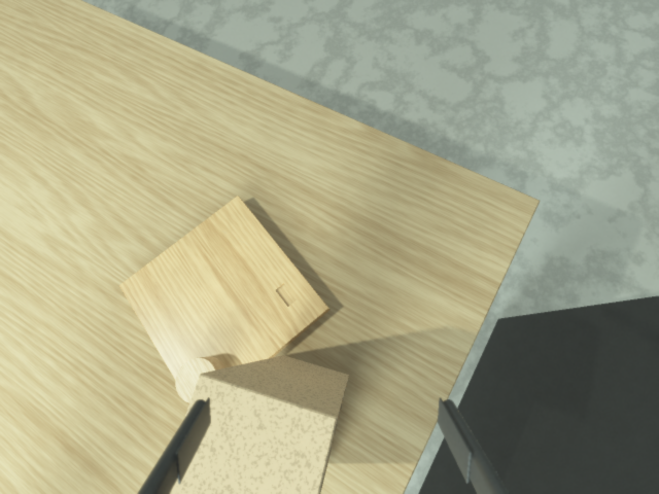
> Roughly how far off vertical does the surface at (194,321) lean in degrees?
90
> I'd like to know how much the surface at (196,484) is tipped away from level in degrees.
0
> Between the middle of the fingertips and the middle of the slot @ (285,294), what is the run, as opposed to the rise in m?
0.10
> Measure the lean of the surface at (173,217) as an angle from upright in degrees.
90
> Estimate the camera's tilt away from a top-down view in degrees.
17
